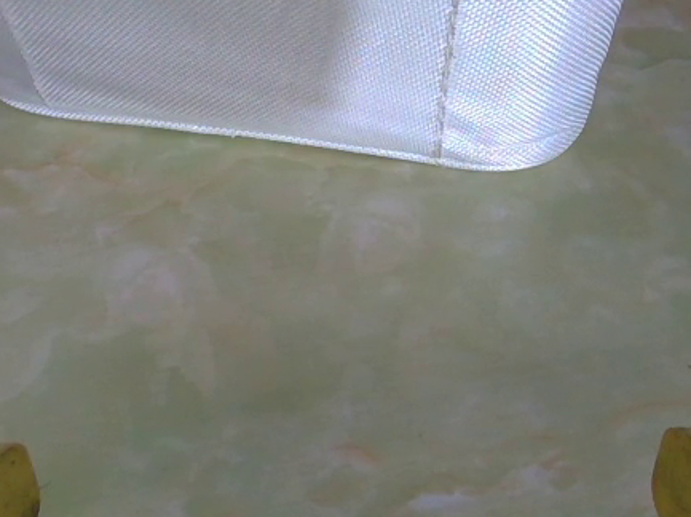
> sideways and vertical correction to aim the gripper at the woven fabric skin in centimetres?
left 1.7 / up 5.5
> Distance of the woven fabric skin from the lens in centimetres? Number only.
18.4
